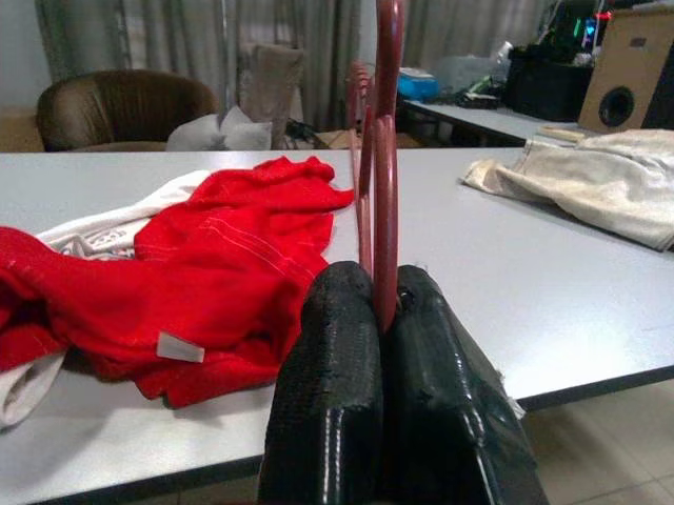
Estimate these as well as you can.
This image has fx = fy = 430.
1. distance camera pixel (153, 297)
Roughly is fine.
27 centimeters
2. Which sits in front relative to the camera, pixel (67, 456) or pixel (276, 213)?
Pixel (67, 456)
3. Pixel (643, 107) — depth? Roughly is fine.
108 centimeters
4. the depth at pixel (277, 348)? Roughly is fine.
27 centimeters
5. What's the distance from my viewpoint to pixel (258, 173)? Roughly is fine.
58 centimeters
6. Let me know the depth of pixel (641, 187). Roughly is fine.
62 centimeters
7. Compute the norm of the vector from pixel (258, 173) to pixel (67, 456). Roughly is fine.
42 centimeters
